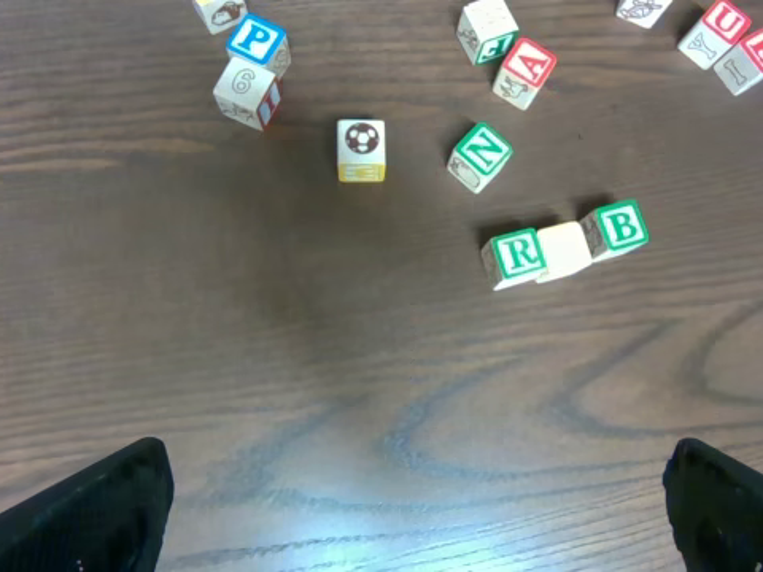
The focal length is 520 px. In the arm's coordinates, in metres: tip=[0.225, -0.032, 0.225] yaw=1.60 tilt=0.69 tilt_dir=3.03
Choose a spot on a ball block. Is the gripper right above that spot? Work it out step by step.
Ball block: pixel (358, 132)
Where the gripper would land: (371, 422)
Gap right in the image ≈ -0.014 m
Gap up in the image ≈ 0.177 m
Image right, in the arm's axes = (cos(yaw), sin(yaw)) = (cos(1.60), sin(1.60)) = (-0.029, 1.000)
Image up, in the arm's axes = (-sin(yaw), cos(yaw)) = (-1.000, -0.029)
Move = gap right × image right + gap up × image up = -0.014 × (-0.029, 1.000) + 0.177 × (-1.000, -0.029) = (-0.177, -0.019) m
Target = tip + move = (0.225, -0.032) + (-0.177, -0.019) = (0.048, -0.051) m
Length of the move = √((-0.177)² + (-0.019)²) = 0.178 m
Lined up (within 0.02 m)? 0.178 ≥ 0.02, so no
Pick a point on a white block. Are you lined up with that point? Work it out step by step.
White block: pixel (245, 92)
Where the gripper would land: (371, 422)
Gap right in the image ≈ -0.085 m
Gap up in the image ≈ 0.201 m
Image right, in the arm's axes = (cos(yaw), sin(yaw)) = (cos(1.60), sin(1.60)) = (-0.029, 1.000)
Image up, in the arm's axes = (-sin(yaw), cos(yaw)) = (-1.000, -0.029)
Move = gap right × image right + gap up × image up = -0.085 × (-0.029, 1.000) + 0.201 × (-1.000, -0.029) = (-0.199, -0.091) m
Target = tip + move = (0.225, -0.032) + (-0.199, -0.091) = (0.026, -0.123) m
Length of the move = √((-0.199)² + (-0.091)²) = 0.219 m
Lined up (within 0.02 m)? 0.219 ≥ 0.02, so no
